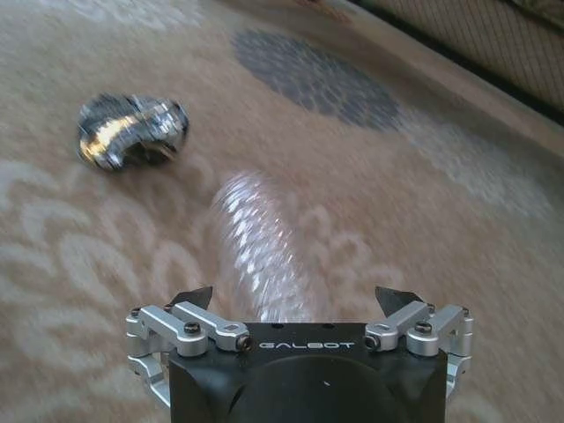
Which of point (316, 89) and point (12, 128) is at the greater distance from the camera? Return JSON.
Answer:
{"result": "point (316, 89)"}
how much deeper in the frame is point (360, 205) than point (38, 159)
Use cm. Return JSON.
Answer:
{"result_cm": 12.8}
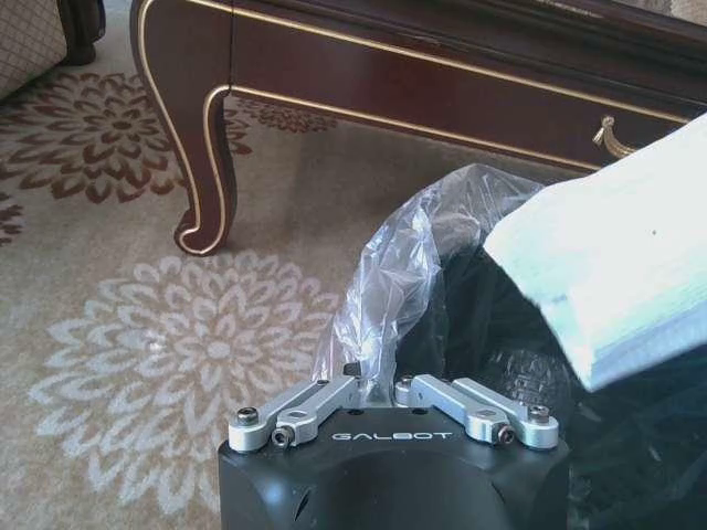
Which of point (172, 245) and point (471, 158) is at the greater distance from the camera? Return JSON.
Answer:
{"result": "point (471, 158)"}
